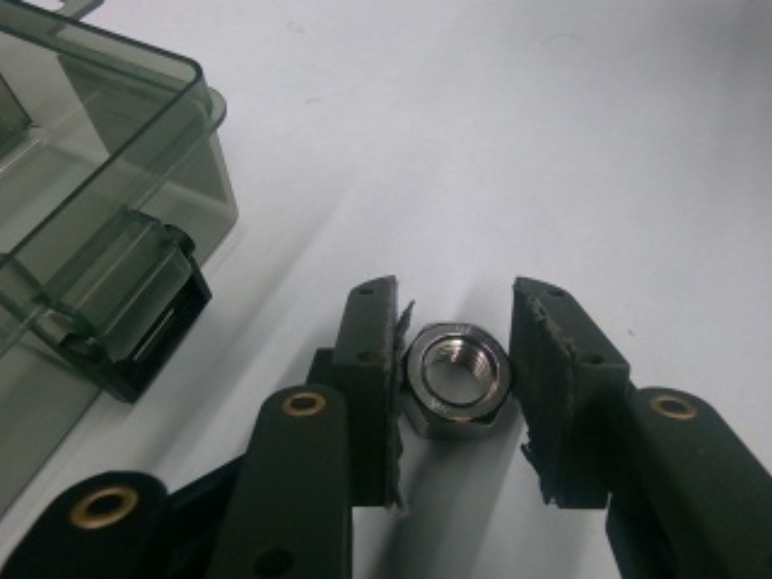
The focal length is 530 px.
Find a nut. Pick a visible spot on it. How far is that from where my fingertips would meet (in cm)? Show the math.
Where the fingertips would meet: at (455, 324), depth ≈ 11.4 cm
Nut: at (454, 392), depth ≈ 9.7 cm
Ahead = object depth - fingertip depth = 9.7 - 11.4 = -1.7 cm
Right of the fingertips ≈ -0.1 cm
Down from the fingertips ≈ 1.1 cm
Distance = √(ahead² + right² + down²) = √((-1.7)² + (-0.1)² + 1.1²) = 2.0 cm
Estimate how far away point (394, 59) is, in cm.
17.2
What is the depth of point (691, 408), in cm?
6.6
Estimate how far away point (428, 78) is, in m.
0.168
